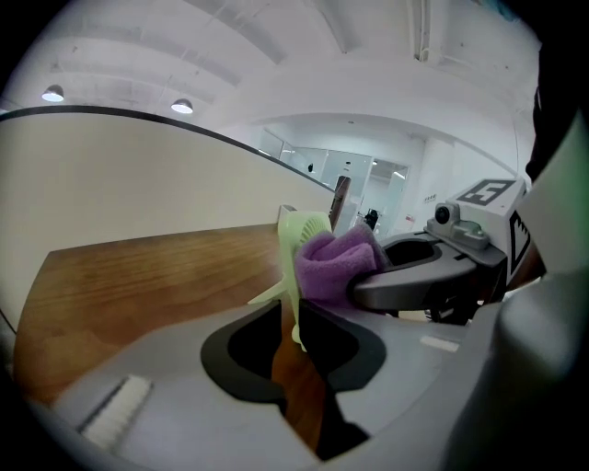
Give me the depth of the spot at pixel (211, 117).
3.24 metres
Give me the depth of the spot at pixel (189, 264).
0.22 metres
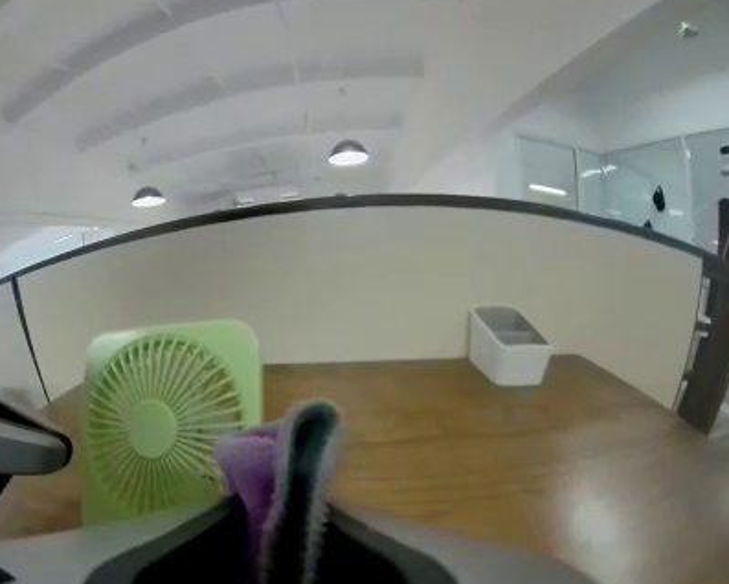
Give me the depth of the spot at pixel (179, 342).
0.13 metres
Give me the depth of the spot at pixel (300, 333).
0.46 metres
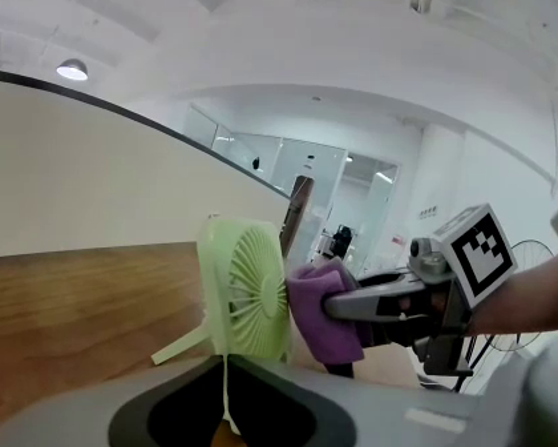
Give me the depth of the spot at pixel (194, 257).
0.43 metres
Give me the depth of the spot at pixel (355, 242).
3.99 metres
